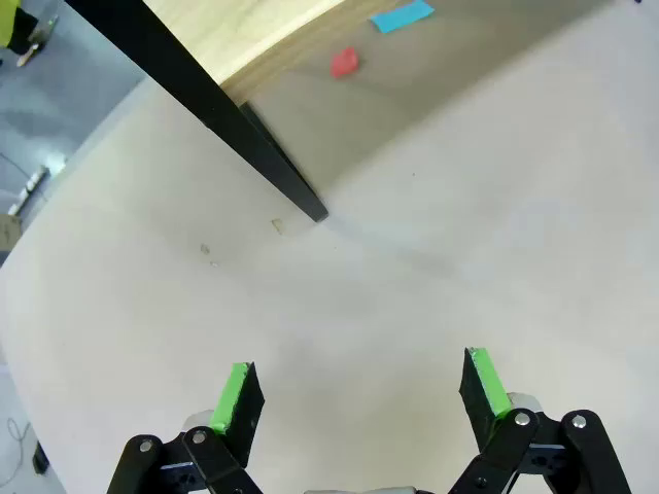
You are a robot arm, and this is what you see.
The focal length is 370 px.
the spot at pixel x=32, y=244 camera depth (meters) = 0.312
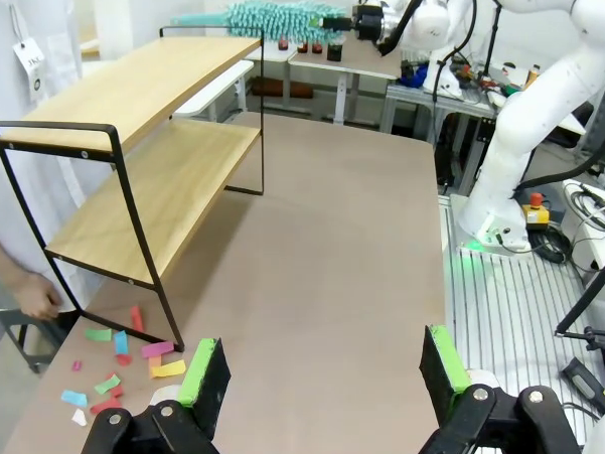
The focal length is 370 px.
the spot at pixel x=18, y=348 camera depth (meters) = 1.132
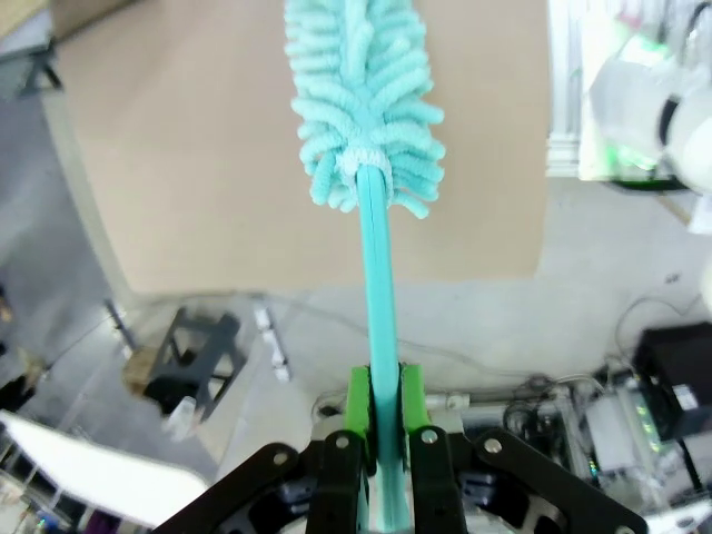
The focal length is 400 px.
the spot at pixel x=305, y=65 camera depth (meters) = 0.143
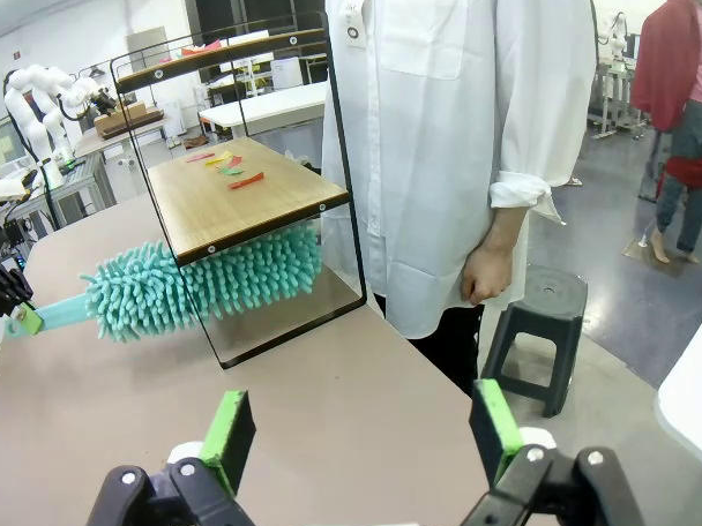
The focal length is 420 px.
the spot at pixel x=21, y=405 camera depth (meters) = 0.435
